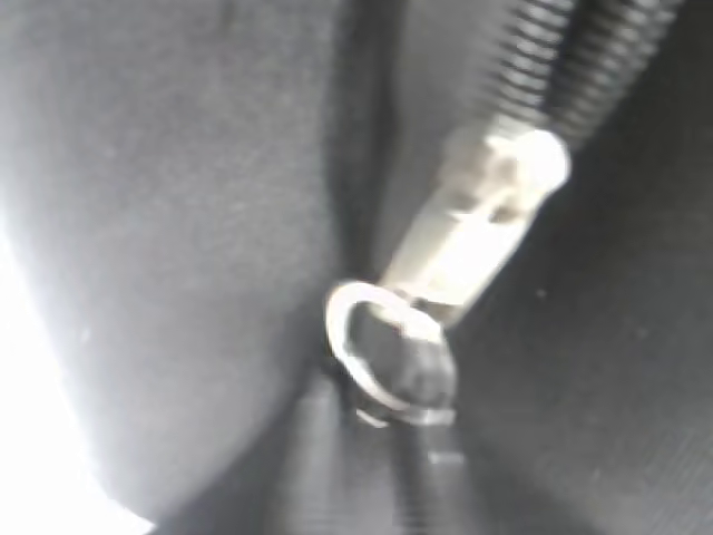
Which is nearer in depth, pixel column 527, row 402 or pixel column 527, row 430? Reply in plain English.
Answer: Looks like pixel column 527, row 430.
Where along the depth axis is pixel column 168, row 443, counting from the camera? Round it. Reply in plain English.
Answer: Approximately 12 cm.
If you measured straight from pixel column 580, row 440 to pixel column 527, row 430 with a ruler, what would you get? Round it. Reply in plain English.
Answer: The distance is about 3 cm.
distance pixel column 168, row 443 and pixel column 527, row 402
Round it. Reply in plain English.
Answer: ~8 cm
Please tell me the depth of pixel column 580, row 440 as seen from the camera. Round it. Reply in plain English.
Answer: 11 cm from the camera.
